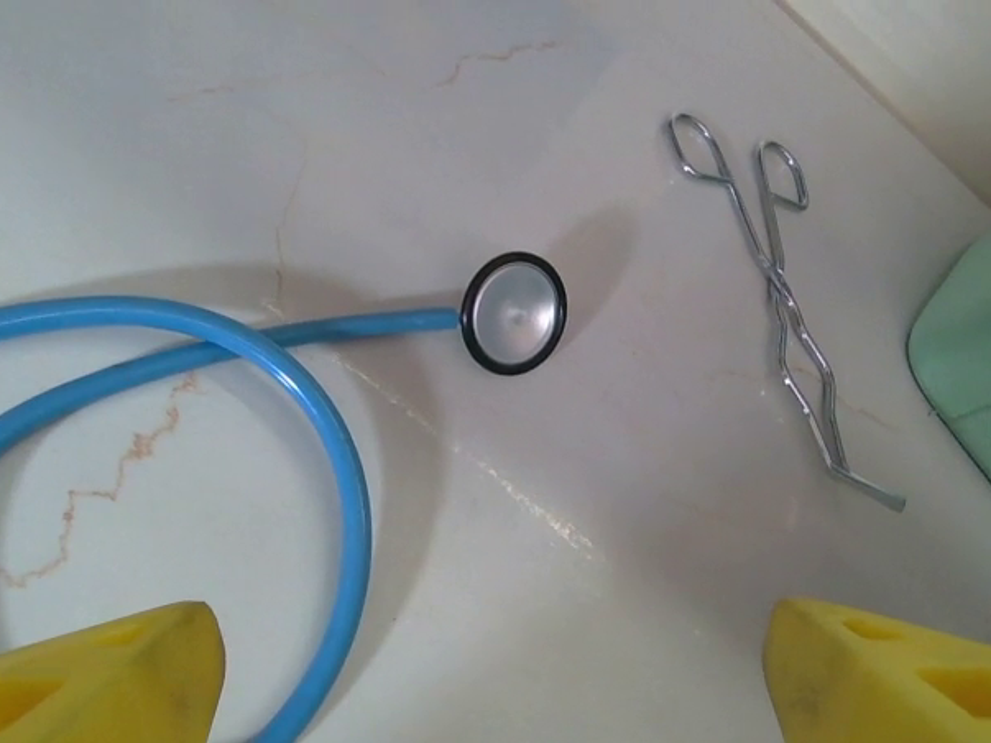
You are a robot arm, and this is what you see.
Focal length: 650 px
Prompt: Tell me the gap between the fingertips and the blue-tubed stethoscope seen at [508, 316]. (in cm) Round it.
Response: 16cm

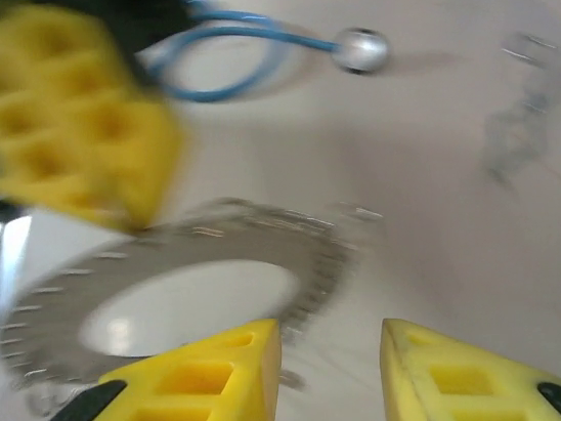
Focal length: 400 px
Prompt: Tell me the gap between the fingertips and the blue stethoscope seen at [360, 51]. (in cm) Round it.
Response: 35cm

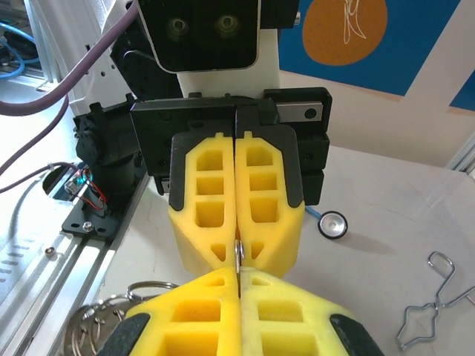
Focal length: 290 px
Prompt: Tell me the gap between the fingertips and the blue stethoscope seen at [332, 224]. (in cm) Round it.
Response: 40cm

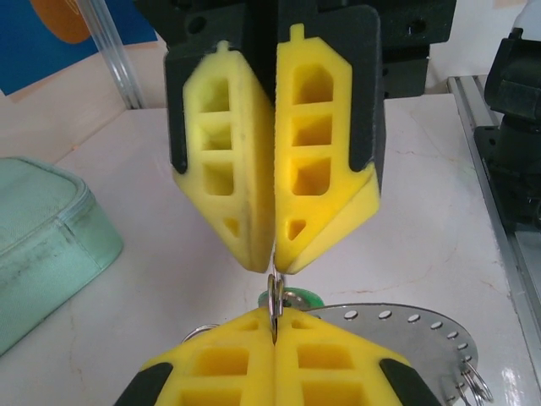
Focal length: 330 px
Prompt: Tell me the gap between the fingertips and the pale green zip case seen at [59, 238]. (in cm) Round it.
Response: 31cm

